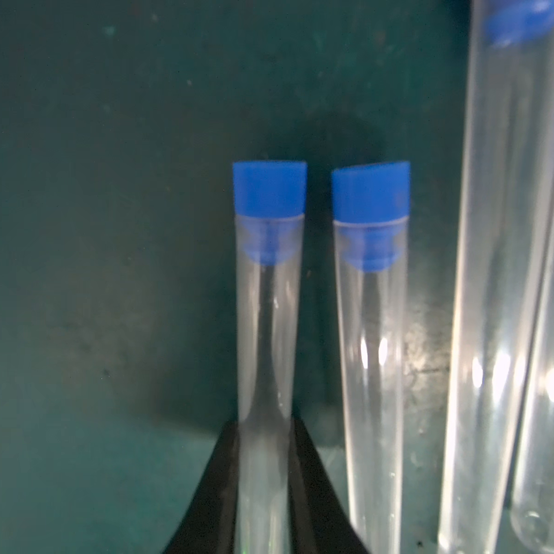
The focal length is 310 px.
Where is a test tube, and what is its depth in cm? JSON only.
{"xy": [370, 189], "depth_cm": 6.4}
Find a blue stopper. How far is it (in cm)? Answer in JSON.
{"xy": [518, 21], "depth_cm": 5.7}
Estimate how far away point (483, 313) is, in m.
0.075
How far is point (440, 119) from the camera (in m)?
0.065
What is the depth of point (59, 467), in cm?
10.4
